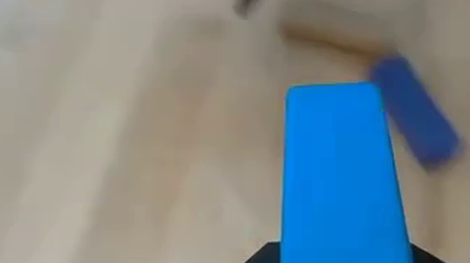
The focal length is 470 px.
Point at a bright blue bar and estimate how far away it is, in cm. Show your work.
Pixel: (343, 237)
Opposite edges: (281, 245), (410, 245)
Size in pixels = 410 - 281 = 129 px
Actual size: about 2.5 cm
Depth = focal length * actual size / size in pixels = 470 * 2.5 / 129 = 9.1 cm
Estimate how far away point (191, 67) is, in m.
0.312
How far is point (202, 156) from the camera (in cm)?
27.9
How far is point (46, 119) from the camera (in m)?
0.294
